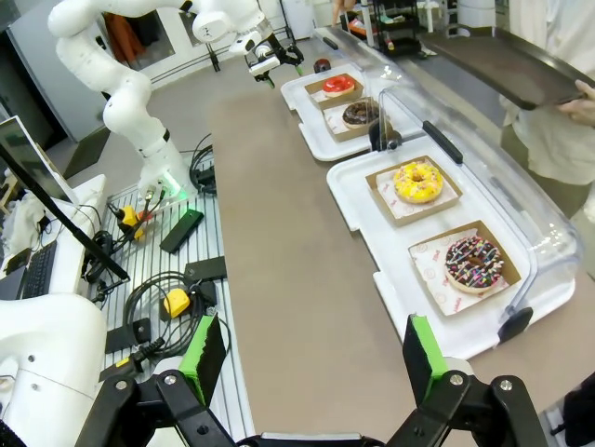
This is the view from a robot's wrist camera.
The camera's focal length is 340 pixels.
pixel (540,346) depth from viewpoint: 38.7 centimeters
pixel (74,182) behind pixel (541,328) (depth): 256.0 centimeters
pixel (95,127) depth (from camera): 358.4 centimeters
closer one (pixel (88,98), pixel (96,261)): pixel (96,261)
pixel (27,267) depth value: 92.6 centimeters
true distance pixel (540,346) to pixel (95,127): 457.9 centimeters
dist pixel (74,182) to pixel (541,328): 378.3 centimeters
